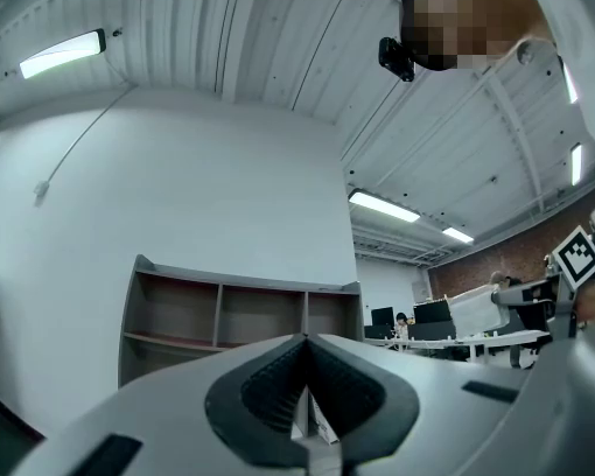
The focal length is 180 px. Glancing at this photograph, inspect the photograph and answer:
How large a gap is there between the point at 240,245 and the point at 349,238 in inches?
24.25

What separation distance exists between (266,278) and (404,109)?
6.719 ft

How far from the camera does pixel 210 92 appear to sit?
4.172ft

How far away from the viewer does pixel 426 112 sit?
138.2cm

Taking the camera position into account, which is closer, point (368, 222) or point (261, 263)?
point (261, 263)

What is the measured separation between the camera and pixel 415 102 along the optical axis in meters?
1.313

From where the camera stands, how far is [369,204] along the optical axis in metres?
2.090

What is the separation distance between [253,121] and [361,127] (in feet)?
3.782

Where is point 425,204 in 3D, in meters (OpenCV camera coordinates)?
(2.291, -0.620, 2.722)

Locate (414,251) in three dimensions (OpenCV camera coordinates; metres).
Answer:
(3.323, 0.361, 4.412)

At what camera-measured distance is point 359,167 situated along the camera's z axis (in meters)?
2.165

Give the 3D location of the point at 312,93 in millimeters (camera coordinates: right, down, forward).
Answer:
(128, -1365, 1403)

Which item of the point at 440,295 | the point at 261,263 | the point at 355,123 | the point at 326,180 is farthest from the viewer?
the point at 440,295

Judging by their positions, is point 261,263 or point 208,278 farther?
point 261,263

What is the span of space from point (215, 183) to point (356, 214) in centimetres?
266.2

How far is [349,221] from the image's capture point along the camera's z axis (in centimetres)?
108.4

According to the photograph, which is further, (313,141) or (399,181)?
(399,181)

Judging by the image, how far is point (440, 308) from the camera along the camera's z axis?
6.705 feet

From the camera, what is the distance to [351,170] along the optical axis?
88.06 inches

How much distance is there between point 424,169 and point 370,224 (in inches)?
58.92

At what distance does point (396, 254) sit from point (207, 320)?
500.4cm

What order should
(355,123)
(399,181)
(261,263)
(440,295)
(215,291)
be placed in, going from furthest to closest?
(440,295), (399,181), (355,123), (261,263), (215,291)

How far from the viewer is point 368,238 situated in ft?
13.095
